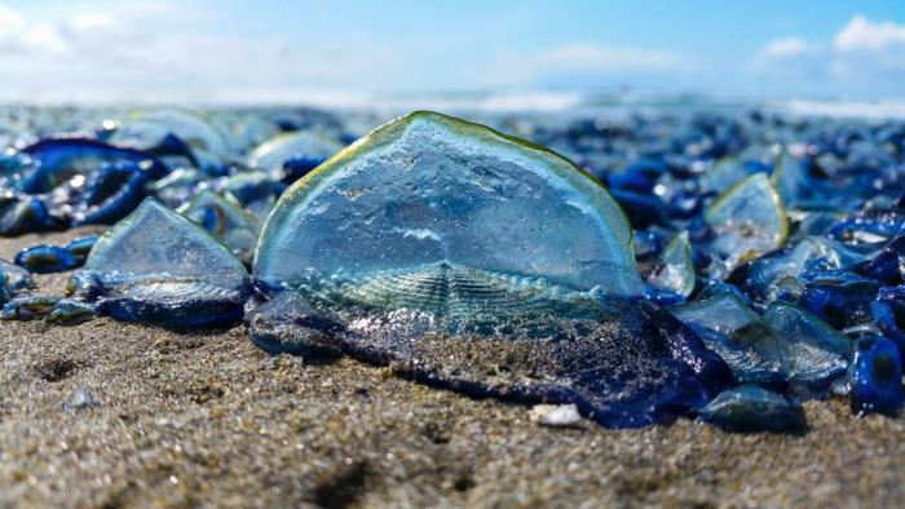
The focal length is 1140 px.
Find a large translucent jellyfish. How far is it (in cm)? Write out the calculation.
Location: (476, 275)
Endpoints: (274, 209), (728, 372)
Apparent size = √((728 − 274)² + (372 − 209)²) = 482 px
Real size ≈ 6.3 cm
Distance = focal length × real size / apparent size = 1140 × 6.3 / 482 = 14.9 cm
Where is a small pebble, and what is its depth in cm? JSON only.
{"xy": [556, 415], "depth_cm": 12.7}
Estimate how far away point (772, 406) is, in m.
0.125
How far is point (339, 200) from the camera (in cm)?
15.3
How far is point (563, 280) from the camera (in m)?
0.147
